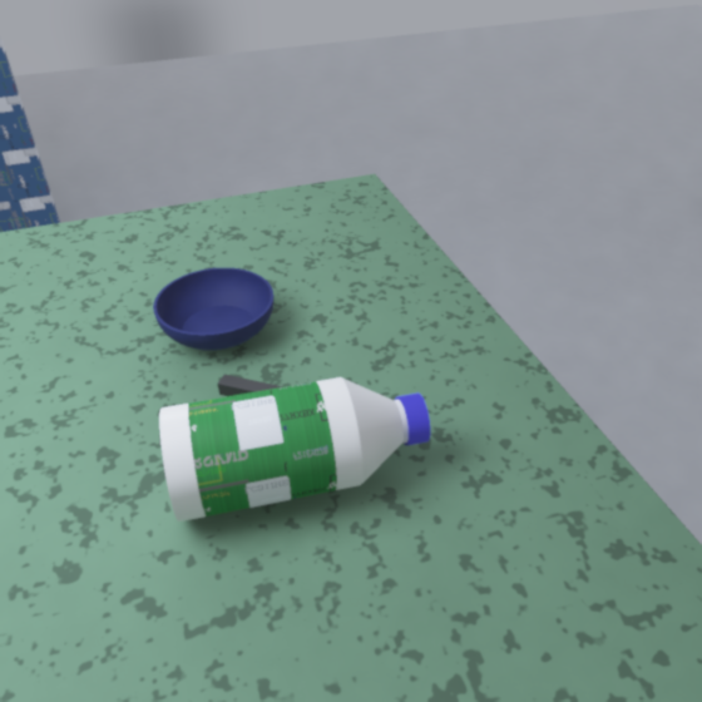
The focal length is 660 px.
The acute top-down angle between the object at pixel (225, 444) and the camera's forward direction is 77 deg.
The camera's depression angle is 39 deg.
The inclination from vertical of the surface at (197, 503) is 0 deg.
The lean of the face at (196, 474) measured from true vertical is 33 deg.
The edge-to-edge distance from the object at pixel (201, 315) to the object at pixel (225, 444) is 0.086 m.
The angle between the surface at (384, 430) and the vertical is 30 deg.
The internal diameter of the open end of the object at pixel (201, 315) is 0.086 m.
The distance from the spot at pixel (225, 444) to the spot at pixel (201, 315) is 0.208 m.
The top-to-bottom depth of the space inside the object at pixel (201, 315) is 0.026 m.
